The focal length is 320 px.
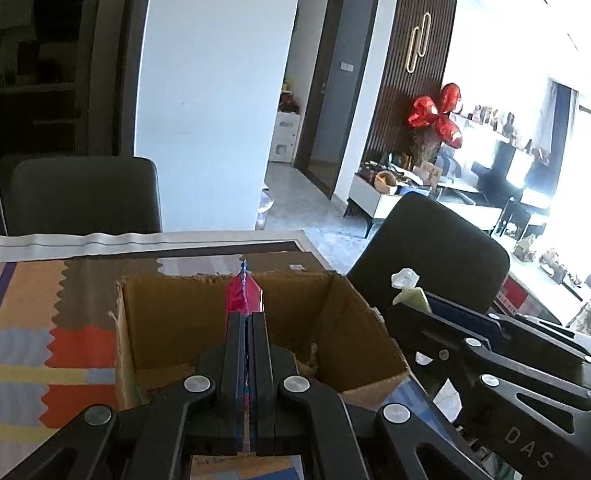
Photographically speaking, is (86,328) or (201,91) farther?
(201,91)

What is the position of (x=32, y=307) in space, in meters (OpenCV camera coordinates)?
(-0.380, 0.103, 0.345)

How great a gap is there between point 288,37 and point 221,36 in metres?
0.286

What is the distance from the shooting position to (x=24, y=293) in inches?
14.13

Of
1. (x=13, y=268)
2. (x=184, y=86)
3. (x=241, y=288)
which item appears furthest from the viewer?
(x=184, y=86)

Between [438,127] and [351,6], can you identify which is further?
[351,6]

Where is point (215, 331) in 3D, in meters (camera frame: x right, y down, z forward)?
(-0.085, 0.100, 0.331)

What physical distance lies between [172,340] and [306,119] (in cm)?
347.6

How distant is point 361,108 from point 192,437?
2.772 meters

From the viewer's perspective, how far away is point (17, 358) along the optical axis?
27.1cm

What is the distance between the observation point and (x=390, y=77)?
7.313 feet

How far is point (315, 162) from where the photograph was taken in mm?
3771

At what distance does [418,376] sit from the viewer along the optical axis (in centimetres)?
72.4

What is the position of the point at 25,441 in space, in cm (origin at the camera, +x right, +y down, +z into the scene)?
(-27.2, 21.8, 19.5)

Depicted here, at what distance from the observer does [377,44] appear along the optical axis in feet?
7.240

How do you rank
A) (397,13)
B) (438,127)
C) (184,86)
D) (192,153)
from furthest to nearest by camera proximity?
(438,127)
(397,13)
(192,153)
(184,86)

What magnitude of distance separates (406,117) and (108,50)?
2262 mm

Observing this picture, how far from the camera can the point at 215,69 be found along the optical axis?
44.21 inches

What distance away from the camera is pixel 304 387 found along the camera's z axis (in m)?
0.078

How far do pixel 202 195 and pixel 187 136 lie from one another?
289mm

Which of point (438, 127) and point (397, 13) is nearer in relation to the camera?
point (397, 13)

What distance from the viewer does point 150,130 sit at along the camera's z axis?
114.6cm

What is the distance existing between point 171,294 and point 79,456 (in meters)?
0.250
